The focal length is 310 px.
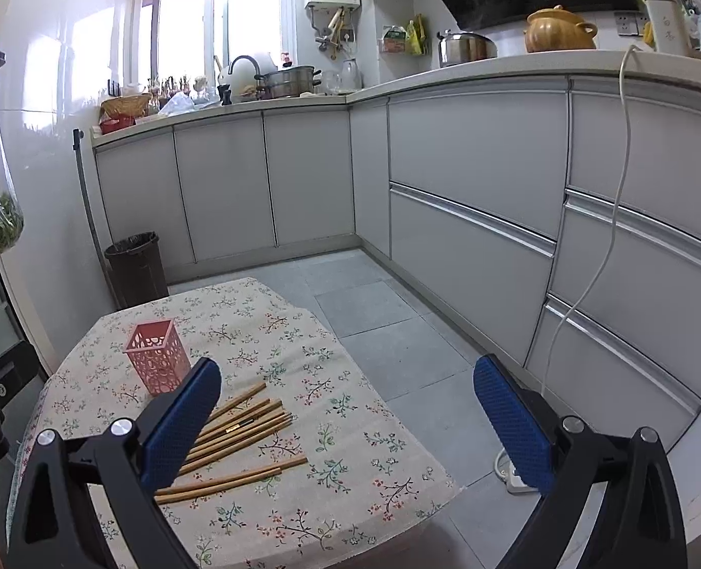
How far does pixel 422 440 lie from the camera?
2.079 feet

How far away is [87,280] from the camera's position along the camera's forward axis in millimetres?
894

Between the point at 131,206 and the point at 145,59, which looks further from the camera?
the point at 145,59

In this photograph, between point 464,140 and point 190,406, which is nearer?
point 190,406

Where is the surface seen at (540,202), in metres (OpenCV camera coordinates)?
(0.388, -0.163, 0.539)

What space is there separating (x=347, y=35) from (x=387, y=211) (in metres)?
1.37

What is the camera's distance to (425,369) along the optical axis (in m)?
0.84

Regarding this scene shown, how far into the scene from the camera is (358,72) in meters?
1.65

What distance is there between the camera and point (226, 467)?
323 mm

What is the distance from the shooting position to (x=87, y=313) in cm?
84.9

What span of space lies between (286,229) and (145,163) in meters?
0.76

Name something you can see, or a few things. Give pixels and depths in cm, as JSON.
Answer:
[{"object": "chopsticks", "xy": [241, 437], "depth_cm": 36.3}, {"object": "holder", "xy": [156, 357], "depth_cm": 39.4}]

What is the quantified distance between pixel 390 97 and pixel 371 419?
103.6 centimetres

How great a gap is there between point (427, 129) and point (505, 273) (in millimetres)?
481

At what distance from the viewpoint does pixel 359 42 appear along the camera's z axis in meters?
1.57

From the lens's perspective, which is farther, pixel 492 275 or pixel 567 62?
pixel 492 275

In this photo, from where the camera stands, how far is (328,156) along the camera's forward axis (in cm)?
139.6

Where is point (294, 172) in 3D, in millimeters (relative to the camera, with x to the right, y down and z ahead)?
(-258, -516, 1376)
